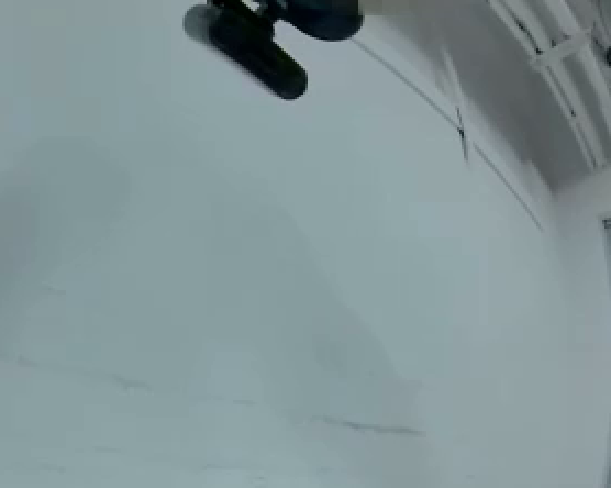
Between pixel (185, 152) and pixel (372, 179), the one that lies farther from the camera is pixel (372, 179).
The z-distance from the camera to pixel (154, 447) is 0.371 metres.
Between pixel (73, 190) and pixel (56, 414), the lens is nearest to pixel (56, 414).
distance from pixel (185, 152) to pixel (73, 190) is roughly 0.198 metres
The segment joining pixel (56, 414) and pixel (154, 447) has a length of 0.153 metres.
The actual distance between pixel (251, 245) and pixel (372, 179) is close to 0.408 metres.
The estimated depth of pixel (251, 245) from the camera is 0.573 metres.
